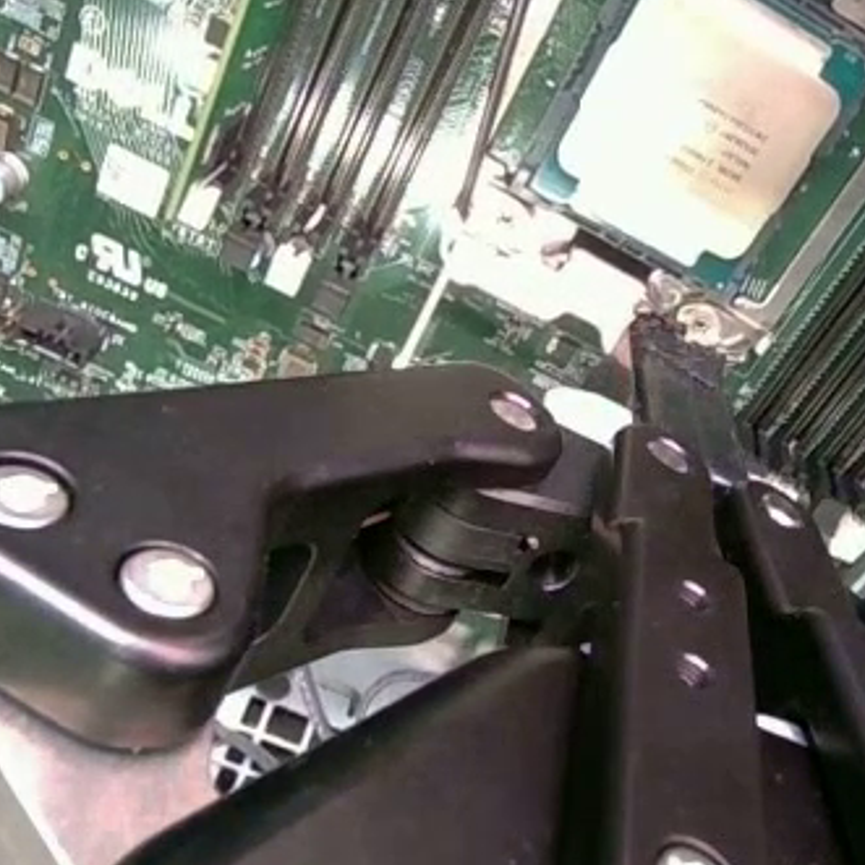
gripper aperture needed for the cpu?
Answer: Approx. 0.043 metres.
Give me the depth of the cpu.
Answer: Approx. 0.192 metres.
